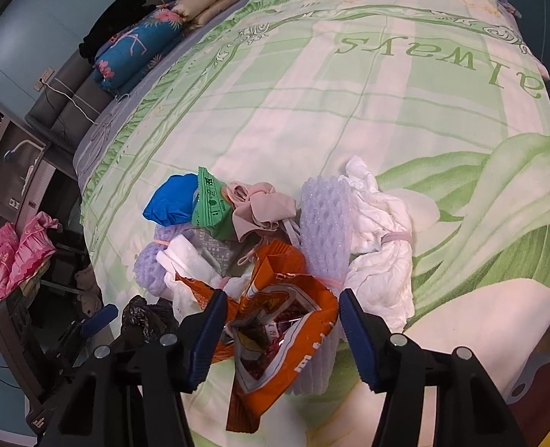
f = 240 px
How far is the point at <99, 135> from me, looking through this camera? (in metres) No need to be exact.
0.98 m from the camera.

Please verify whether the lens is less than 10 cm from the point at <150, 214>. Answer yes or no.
no

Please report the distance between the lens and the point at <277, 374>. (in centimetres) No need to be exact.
Close to 9 cm.

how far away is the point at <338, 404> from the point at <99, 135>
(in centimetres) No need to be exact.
Estimated: 146 cm.

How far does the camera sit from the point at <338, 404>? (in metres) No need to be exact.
0.13 m or so.

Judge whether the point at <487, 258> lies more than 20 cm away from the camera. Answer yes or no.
no

